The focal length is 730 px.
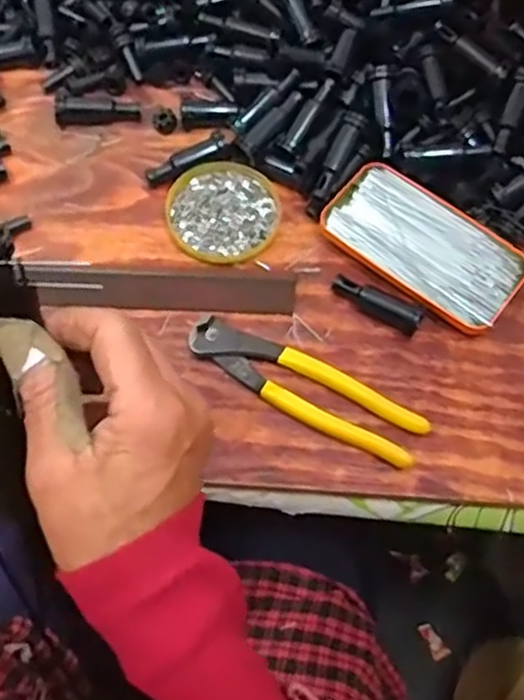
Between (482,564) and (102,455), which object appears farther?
(482,564)

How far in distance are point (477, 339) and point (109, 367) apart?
309 mm

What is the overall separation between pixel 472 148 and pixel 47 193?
0.323 meters

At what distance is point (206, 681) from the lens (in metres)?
0.291

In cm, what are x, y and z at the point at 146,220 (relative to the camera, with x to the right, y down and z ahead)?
(-8.7, -9.8, 54.8)

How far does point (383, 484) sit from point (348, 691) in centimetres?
17.1

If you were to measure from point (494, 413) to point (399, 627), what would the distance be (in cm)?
79.9

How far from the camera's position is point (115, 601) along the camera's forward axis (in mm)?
282

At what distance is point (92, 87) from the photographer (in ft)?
1.940

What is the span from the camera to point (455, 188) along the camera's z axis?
21.24 inches

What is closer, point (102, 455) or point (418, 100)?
point (102, 455)

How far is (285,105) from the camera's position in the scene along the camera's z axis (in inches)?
21.83

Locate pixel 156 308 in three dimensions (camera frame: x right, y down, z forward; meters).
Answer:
(-0.075, -0.030, 0.512)

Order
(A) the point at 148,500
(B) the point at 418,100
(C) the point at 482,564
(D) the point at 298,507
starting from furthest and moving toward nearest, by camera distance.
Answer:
1. (C) the point at 482,564
2. (B) the point at 418,100
3. (D) the point at 298,507
4. (A) the point at 148,500

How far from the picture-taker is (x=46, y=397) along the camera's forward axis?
291mm

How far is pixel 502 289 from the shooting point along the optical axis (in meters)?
0.516

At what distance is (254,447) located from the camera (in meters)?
0.473

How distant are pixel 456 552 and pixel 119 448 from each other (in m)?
1.013

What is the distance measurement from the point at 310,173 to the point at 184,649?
357 mm

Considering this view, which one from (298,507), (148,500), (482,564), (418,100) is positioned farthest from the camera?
(482,564)

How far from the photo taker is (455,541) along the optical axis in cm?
118.8

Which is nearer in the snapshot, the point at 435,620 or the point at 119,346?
the point at 119,346

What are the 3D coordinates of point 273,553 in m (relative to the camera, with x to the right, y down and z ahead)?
(0.010, 0.172, 0.616)
